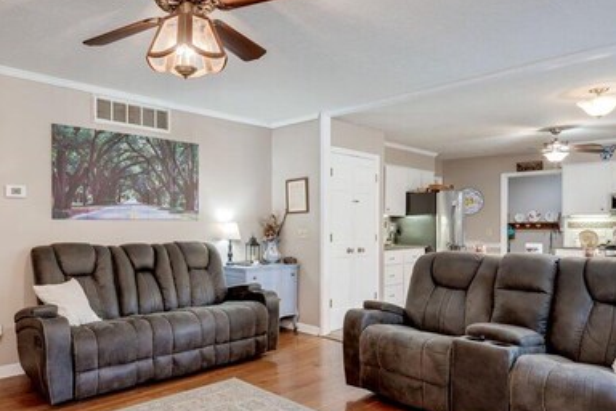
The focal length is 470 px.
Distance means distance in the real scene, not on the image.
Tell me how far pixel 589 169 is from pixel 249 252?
520 cm

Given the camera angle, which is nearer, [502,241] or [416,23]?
[416,23]

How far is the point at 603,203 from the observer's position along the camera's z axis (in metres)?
7.43

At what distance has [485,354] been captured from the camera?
9.67 feet

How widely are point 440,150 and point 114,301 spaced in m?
6.18

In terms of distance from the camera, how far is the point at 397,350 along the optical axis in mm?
3312

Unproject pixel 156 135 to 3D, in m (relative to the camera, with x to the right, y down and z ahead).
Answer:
(-1.57, -0.72, 4.65)

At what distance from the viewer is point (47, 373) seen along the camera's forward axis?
2.82 m

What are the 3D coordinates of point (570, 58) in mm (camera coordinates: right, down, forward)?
(1939, -1102, 4038)

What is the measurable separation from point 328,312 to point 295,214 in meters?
1.20

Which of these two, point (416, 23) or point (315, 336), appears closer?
point (416, 23)

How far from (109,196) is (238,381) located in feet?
6.88

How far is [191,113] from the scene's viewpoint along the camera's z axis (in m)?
5.03

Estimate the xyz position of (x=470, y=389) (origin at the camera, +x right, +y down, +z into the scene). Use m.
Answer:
(0.95, 1.12, 2.98)

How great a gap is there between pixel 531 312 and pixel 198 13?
9.08 feet

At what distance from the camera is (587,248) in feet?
20.2

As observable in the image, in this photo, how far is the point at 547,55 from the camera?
4.00 metres

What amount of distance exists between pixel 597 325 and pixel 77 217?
3.96 m

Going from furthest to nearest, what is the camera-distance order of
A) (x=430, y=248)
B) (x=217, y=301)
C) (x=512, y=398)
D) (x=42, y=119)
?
(x=430, y=248) → (x=217, y=301) → (x=42, y=119) → (x=512, y=398)

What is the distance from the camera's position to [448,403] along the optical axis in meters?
3.07

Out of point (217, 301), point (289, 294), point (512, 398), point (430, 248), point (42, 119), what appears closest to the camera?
point (512, 398)

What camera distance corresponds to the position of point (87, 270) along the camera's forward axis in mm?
3735

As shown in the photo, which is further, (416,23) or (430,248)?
(430,248)
